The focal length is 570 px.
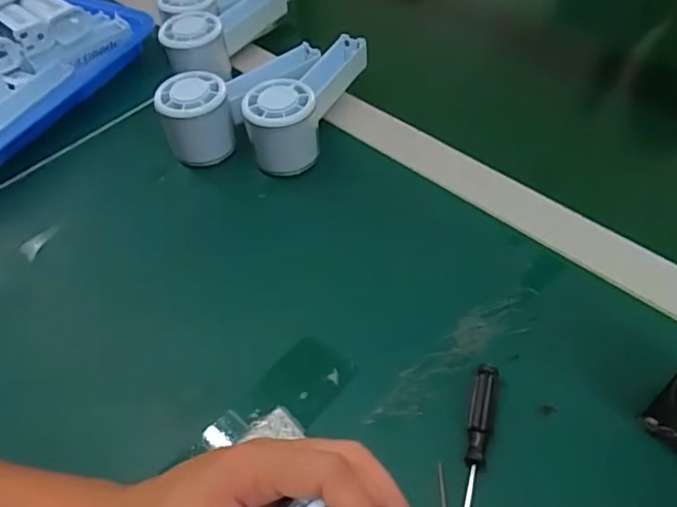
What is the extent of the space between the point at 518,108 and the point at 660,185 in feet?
1.116

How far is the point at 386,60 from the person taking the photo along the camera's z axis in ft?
3.018

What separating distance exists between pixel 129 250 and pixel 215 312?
90 millimetres

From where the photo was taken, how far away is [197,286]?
0.496 m

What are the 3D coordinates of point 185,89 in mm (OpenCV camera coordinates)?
(-120, -128, 446)

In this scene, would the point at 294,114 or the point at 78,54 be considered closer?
the point at 294,114

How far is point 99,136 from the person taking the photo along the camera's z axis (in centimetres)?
51.7

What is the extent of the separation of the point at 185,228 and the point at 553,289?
0.295 m

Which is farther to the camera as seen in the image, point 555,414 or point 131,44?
point 131,44

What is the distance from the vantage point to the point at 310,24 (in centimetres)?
66.5

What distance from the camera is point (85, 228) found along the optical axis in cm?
48.1

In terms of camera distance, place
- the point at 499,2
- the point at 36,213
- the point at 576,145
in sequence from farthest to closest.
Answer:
the point at 576,145 > the point at 499,2 > the point at 36,213

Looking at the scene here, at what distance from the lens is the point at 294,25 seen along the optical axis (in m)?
0.638

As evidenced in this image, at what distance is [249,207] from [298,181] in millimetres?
47

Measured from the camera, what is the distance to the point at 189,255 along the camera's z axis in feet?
1.604

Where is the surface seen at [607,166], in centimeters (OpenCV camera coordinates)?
(53.5, -17.3, 113.4)

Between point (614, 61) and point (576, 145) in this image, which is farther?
point (576, 145)

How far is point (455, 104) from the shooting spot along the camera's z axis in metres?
1.043

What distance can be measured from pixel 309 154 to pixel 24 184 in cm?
25.4

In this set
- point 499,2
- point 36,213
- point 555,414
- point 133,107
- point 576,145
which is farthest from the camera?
point 576,145

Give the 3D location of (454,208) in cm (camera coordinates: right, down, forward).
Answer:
(8.6, -3.3, 42.2)

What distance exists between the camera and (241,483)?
0.790ft

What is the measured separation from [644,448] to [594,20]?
81.2 cm
